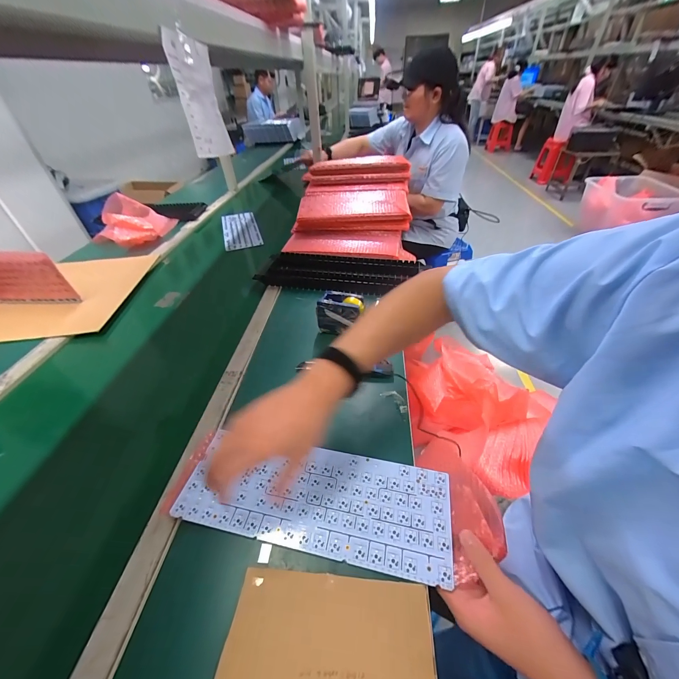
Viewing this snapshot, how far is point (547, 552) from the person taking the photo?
31.7 cm

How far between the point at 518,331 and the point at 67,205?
2.873 metres

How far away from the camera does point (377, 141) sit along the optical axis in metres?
1.438

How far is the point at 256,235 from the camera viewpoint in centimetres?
105.9

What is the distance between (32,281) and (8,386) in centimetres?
31.3

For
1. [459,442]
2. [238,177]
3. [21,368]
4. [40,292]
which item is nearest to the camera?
[21,368]

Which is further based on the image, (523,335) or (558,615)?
(558,615)

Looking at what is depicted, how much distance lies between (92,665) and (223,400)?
309 mm

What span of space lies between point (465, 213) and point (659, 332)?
146.2 cm

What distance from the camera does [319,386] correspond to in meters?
0.352

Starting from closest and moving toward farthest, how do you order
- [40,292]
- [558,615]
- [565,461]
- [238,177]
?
[565,461] < [558,615] < [40,292] < [238,177]

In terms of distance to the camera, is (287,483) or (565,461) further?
(287,483)

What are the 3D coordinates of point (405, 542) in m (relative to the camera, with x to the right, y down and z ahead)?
(0.077, 0.238, 0.347)

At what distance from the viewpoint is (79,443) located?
0.670m

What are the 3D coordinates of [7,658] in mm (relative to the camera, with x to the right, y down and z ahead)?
(-450, 432, 400)

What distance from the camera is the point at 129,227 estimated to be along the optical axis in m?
0.992

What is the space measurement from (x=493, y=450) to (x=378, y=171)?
43.20 inches

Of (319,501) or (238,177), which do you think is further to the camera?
(238,177)

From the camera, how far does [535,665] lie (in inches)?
10.28

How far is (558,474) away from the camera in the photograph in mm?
280

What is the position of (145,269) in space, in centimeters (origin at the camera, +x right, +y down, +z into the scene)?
(-59.6, -21.6, 90.6)

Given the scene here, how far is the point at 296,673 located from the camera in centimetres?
27.2

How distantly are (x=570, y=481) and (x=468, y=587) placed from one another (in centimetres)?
16.1
